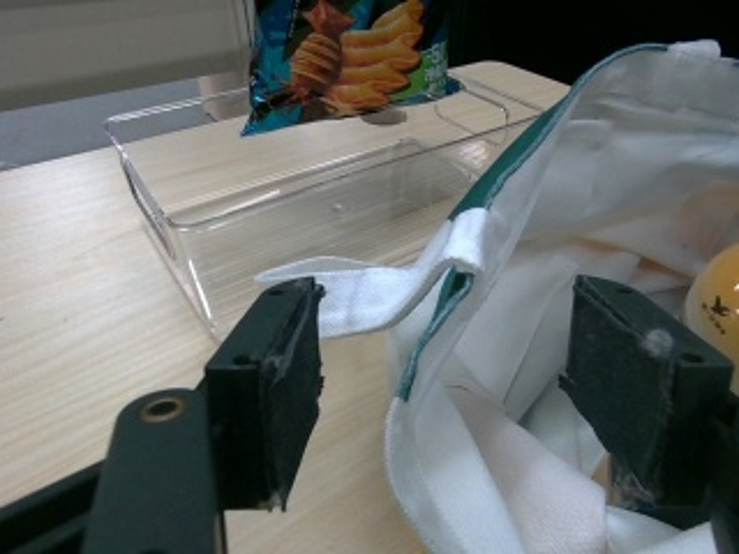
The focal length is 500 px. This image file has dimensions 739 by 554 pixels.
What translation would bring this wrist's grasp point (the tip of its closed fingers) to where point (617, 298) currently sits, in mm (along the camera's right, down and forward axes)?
(27, -4, -25)

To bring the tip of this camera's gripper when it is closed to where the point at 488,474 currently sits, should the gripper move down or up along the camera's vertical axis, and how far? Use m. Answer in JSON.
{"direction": "down", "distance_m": 0.053}

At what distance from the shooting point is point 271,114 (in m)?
0.320

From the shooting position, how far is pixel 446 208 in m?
0.386

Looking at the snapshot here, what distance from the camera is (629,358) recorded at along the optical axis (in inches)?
3.07

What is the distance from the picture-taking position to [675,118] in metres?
0.239

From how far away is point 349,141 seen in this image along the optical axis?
484 mm

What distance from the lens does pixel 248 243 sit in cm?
30.4

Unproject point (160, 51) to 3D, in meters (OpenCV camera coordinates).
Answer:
(-0.570, -0.618, 1.414)

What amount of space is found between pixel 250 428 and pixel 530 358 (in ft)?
0.719

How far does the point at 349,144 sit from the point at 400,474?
0.393m

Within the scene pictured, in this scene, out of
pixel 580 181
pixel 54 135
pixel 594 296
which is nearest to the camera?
pixel 594 296

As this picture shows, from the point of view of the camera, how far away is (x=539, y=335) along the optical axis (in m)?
0.274

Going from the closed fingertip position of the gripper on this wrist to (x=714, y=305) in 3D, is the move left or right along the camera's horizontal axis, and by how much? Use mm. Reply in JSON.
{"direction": "right", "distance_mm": 74}

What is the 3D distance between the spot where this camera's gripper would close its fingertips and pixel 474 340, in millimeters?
165

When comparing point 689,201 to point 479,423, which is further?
point 689,201

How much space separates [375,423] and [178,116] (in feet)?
0.899

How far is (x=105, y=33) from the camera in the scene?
4.329 feet

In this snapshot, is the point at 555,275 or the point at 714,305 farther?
the point at 555,275

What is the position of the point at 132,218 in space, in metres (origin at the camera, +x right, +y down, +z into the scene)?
(-0.172, -0.043, 0.379)

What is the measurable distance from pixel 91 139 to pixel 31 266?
6.185ft

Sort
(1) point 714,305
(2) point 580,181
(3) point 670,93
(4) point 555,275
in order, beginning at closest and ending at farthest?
1. (1) point 714,305
2. (3) point 670,93
3. (2) point 580,181
4. (4) point 555,275

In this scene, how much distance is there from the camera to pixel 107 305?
1.010 ft

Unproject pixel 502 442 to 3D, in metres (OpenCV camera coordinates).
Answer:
(0.052, 0.065, 0.192)

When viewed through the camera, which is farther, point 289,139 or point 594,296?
point 289,139

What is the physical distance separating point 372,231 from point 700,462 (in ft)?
1.000

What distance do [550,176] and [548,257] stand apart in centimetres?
7.2
